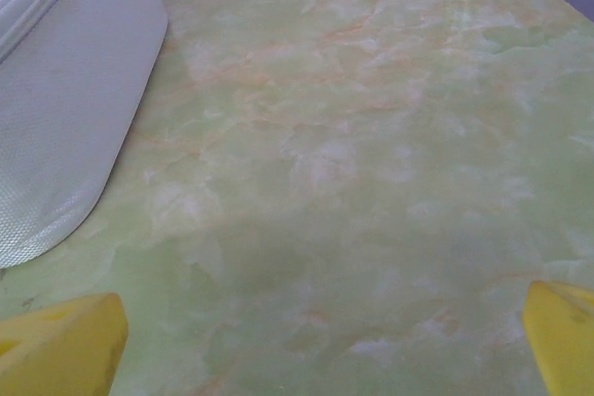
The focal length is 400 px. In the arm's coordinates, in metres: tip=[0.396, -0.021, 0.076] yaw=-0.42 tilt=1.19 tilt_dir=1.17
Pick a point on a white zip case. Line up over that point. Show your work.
White zip case: pixel (45, 77)
Going straight down, the gripper lands at: (335, 378)
Error right in the image ≈ -0.110 m
Error up in the image ≈ 0.095 m
Image right, in the arm's axes = (cos(yaw), sin(yaw)) = (cos(-0.42), sin(-0.42)) = (0.913, -0.408)
Image up, in the arm's axes = (-sin(yaw), cos(yaw)) = (0.408, 0.913)
Move = error right × image right + error up × image up = -0.110 × (0.913, -0.408) + 0.095 × (0.408, 0.913) = (-0.062, 0.132) m
New position = tip + move = (0.396, -0.021) + (-0.062, 0.132) = (0.334, 0.111) m
Distance to move = √((-0.062)² + 0.132²) = 0.146 m
Lined up already (within 0.02 m)? 0.146 ≥ 0.02, so no
